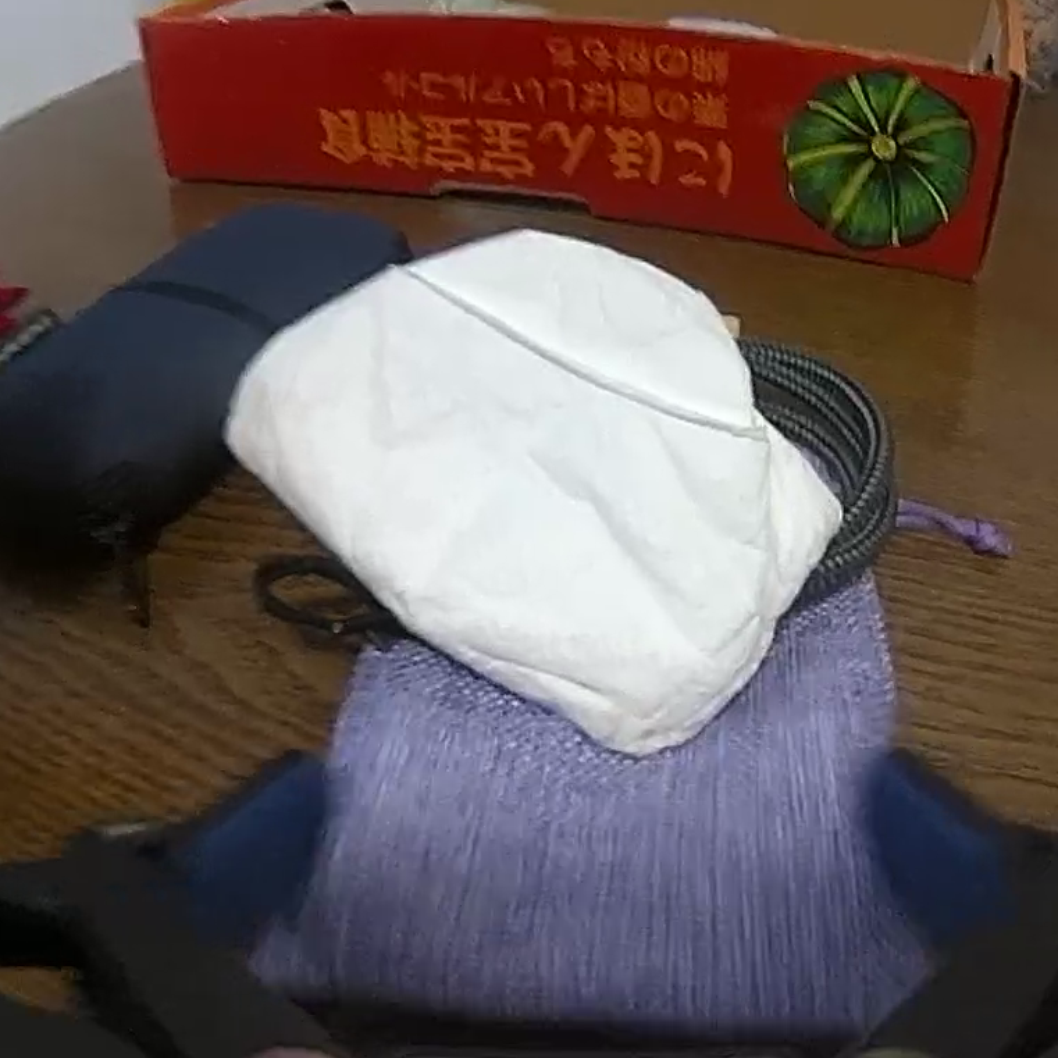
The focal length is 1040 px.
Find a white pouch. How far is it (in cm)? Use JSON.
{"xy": [540, 471], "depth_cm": 17.5}
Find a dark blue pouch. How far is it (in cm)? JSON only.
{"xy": [150, 374], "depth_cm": 21.1}
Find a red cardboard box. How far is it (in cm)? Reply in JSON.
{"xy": [595, 138], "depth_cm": 31.8}
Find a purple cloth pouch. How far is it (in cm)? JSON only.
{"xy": [595, 833], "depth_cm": 15.2}
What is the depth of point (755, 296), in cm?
29.8
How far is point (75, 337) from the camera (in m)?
0.22
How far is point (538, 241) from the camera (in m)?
0.19
